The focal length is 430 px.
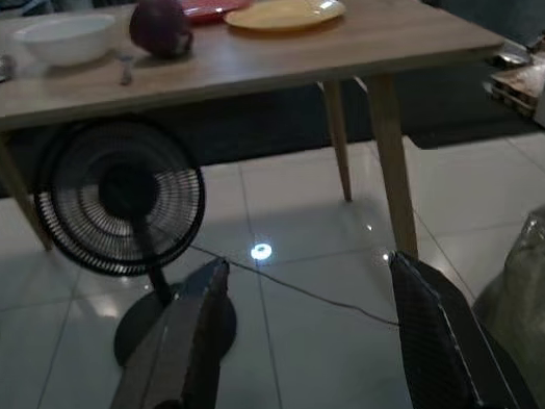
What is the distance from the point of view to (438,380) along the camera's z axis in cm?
7.8

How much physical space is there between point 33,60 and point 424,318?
0.921 m

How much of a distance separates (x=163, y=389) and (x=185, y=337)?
0.036ft

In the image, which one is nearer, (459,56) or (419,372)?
(419,372)

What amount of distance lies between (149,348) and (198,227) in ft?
2.855

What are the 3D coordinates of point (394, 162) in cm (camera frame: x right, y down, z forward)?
(23.7, -8.0, 83.4)

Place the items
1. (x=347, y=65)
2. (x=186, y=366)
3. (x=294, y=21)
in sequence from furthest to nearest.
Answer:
(x=294, y=21), (x=347, y=65), (x=186, y=366)

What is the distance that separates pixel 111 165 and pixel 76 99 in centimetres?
22.3

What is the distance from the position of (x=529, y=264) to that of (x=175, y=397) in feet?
2.676

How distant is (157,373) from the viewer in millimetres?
73

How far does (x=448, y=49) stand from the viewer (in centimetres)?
65.0

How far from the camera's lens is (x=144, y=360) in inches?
3.05

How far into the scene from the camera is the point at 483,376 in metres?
0.070

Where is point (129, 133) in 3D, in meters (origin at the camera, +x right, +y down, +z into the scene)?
(-0.269, -0.133, 0.818)

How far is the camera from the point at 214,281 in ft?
0.315

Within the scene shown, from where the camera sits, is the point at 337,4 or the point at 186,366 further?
the point at 337,4

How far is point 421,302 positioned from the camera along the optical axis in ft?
0.292

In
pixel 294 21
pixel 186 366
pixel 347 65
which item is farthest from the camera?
pixel 294 21

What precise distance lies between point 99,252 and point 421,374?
902 mm

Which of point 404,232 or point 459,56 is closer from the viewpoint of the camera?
point 459,56

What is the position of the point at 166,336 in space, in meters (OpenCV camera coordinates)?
(-0.020, 0.025, 0.081)

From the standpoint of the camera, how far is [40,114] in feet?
2.088

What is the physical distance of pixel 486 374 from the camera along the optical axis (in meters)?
0.071
